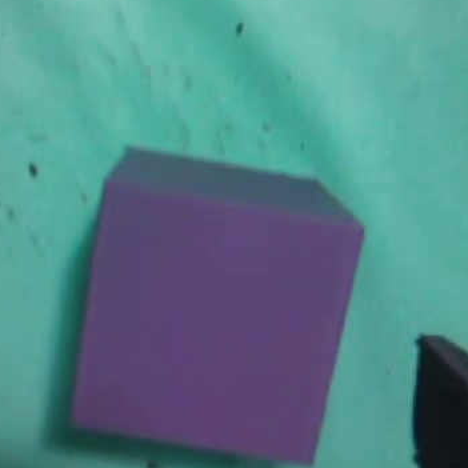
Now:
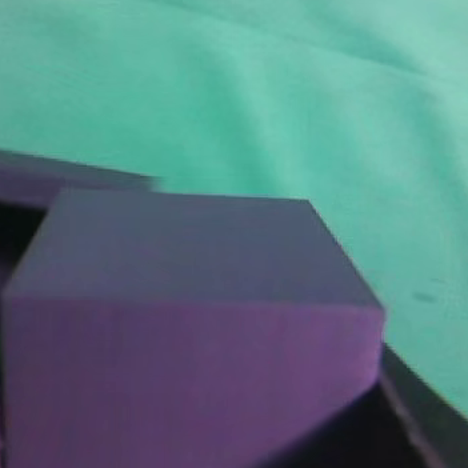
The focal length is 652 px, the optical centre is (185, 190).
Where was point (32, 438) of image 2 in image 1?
on the gripper
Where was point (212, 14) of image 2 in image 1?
out of view
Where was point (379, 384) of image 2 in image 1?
on the gripper
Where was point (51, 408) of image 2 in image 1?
on the gripper
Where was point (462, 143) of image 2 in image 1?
out of view
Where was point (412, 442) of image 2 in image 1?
on the gripper
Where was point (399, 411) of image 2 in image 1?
on the gripper
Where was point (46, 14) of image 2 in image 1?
out of view
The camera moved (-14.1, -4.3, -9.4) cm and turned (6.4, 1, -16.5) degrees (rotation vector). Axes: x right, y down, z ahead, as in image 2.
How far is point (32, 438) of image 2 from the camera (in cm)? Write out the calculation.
Same point in image 1: it moves with the camera, so can't triangulate
Depth: about 9.0 cm
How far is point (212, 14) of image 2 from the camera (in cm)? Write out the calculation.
Same point in image 1: out of view, so can't triangulate
Depth: about 27.2 cm
